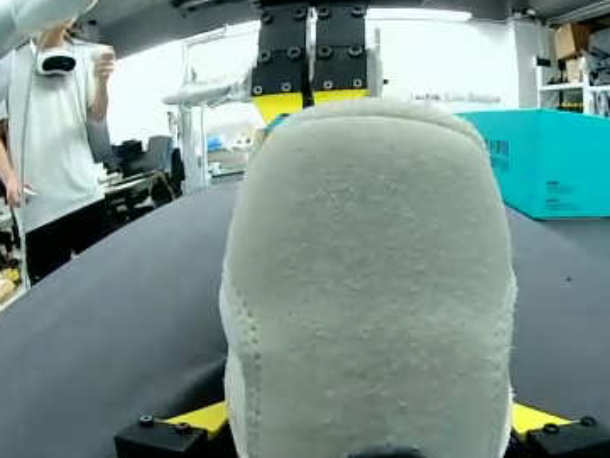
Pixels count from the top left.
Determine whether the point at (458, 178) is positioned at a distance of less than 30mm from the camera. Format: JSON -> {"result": false}
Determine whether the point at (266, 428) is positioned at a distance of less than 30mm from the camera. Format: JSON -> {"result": false}
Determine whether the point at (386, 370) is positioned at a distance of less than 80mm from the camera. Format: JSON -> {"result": true}
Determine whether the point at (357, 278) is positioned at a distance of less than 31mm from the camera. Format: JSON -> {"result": false}
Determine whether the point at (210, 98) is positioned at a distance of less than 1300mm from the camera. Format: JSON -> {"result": false}
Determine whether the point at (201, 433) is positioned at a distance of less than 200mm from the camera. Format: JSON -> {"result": true}
